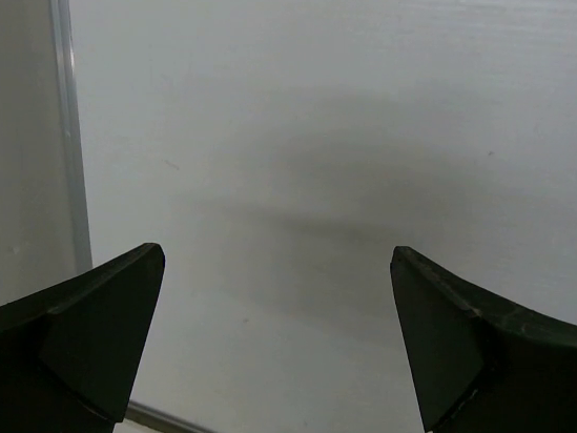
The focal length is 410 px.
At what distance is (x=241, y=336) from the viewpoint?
34.4 centimetres

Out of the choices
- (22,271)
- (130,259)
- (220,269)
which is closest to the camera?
(130,259)

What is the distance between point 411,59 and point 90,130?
24.9 centimetres

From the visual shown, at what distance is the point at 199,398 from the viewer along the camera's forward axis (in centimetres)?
38.7

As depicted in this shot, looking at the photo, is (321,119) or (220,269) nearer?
(321,119)

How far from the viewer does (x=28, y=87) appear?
13.30 inches

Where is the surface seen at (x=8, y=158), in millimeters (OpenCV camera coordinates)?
(-238, -50, 347)

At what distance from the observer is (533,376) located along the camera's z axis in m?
0.063

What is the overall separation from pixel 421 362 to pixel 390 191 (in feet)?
0.528

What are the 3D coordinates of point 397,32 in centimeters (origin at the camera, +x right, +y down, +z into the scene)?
(6.2, -10.5, 23.2)

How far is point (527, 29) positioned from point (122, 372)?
24.2 centimetres

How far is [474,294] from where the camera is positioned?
96 millimetres

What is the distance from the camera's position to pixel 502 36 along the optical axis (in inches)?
8.50

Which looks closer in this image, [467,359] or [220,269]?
[467,359]

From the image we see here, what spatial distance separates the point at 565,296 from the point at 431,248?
0.273ft

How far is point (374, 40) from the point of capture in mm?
238

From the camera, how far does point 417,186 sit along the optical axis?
0.842ft

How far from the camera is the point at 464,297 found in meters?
0.094

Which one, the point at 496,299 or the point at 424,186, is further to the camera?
the point at 424,186

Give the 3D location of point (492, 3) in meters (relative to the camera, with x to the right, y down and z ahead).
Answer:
(0.108, -0.112, 0.213)

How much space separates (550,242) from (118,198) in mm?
314

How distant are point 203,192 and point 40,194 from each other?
0.577 feet

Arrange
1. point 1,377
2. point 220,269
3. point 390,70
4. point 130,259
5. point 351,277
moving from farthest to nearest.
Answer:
1. point 220,269
2. point 351,277
3. point 390,70
4. point 130,259
5. point 1,377
